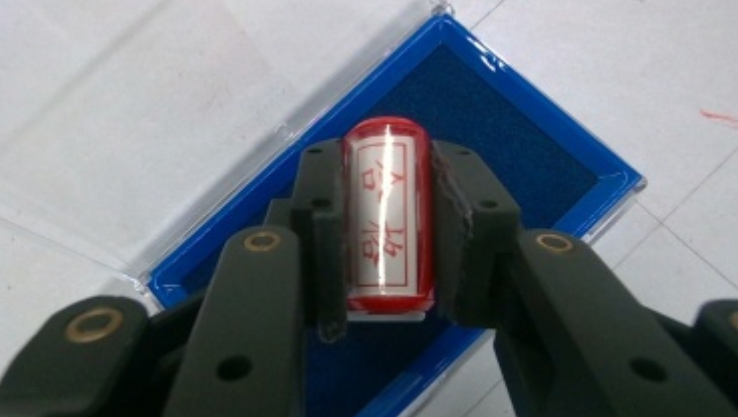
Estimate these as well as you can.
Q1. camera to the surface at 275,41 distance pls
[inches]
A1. 6.7 in, roughly.

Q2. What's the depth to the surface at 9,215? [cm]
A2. I'd say 16.3 cm.

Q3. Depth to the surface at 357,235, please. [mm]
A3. The camera is 105 mm from the surface at 357,235.

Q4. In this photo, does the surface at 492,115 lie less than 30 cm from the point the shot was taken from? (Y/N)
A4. Y.

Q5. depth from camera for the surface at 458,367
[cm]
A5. The depth is 13.7 cm.

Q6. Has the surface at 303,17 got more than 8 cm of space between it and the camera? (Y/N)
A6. Y.

